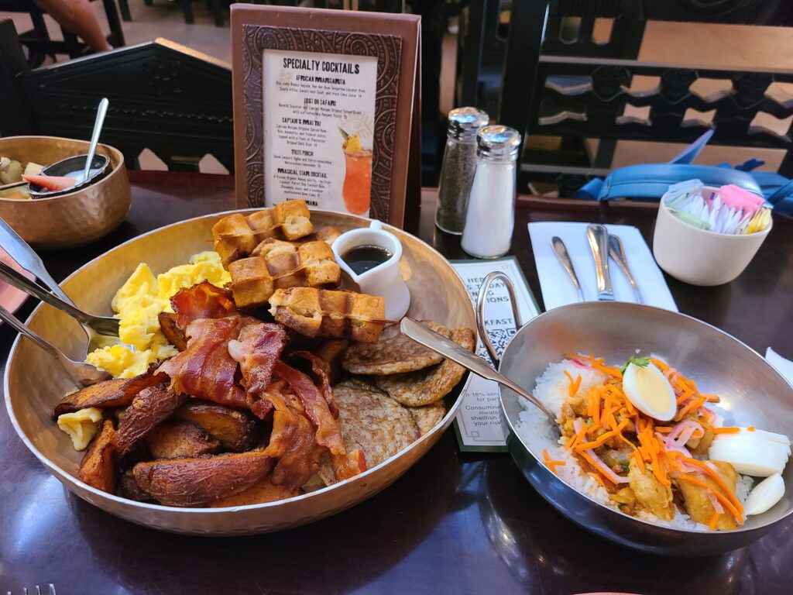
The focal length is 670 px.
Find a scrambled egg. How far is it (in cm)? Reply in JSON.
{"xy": [146, 311], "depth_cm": 49.0}
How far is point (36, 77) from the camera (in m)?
0.73
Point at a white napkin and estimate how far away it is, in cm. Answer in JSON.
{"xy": [586, 266], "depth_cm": 60.9}
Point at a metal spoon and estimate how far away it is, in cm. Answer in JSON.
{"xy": [466, 361], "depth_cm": 41.9}
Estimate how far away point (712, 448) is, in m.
0.43
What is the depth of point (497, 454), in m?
0.45
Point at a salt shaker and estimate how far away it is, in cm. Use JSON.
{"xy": [492, 194], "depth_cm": 58.8}
